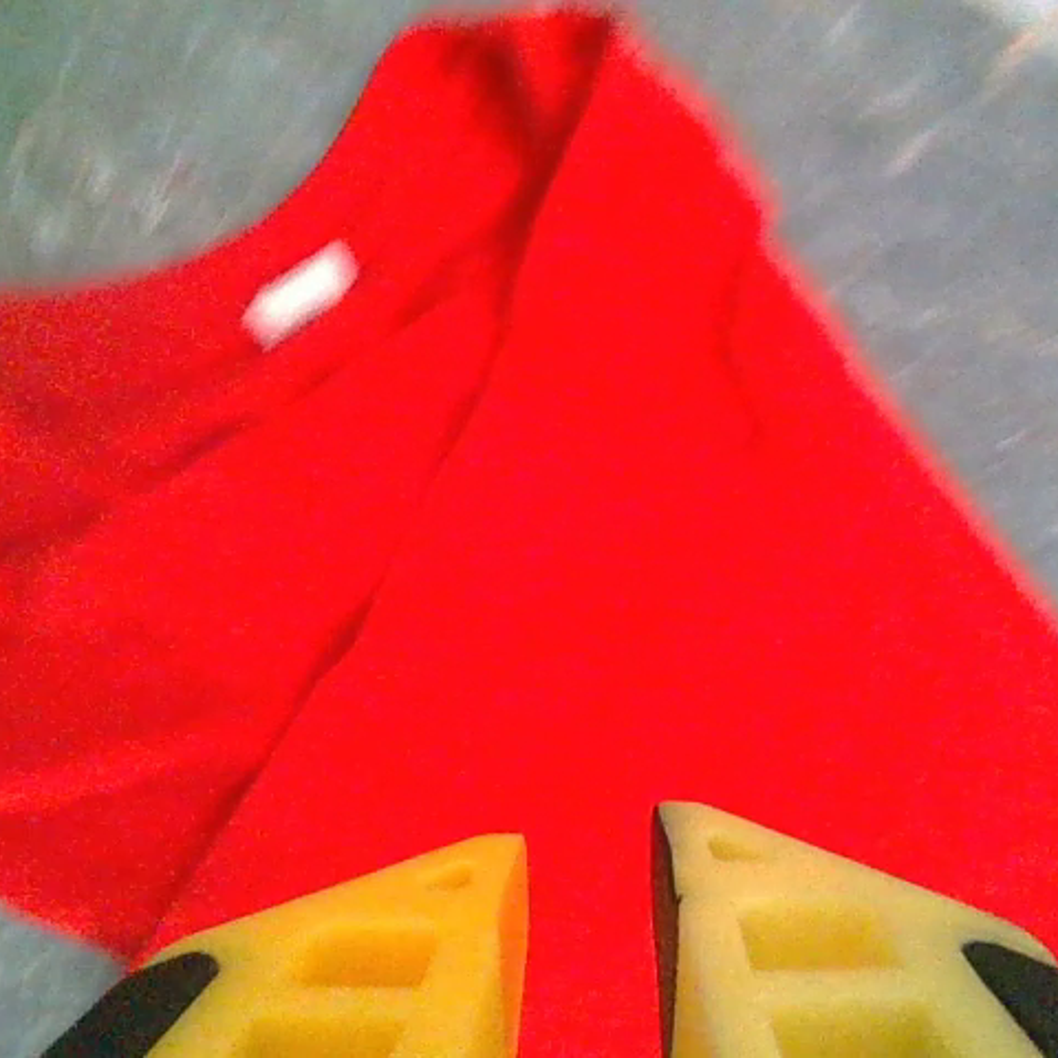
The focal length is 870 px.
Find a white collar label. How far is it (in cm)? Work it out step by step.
Position in the image: (298, 294)
Opposite edges: (249, 329), (353, 260)
Size in pixels = √((353 - 249)² + (329 - 260)²) = 125 px
True size ≈ 3.4 cm
Depth = focal length × true size / size in pixels = 870 × 3.4 / 125 = 23.7 cm
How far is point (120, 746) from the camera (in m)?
0.194
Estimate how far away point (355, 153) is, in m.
0.237
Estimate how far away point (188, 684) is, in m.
0.200
